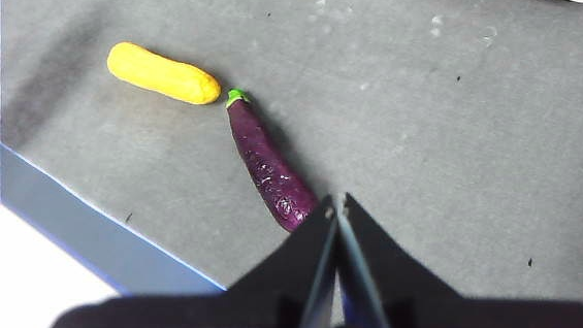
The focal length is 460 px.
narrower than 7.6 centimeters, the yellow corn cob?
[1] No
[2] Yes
[2] Yes
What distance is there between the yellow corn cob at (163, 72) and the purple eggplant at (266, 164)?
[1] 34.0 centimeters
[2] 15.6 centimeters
[2] 15.6 centimeters
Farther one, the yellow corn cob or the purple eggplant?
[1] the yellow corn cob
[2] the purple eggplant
[1] the yellow corn cob
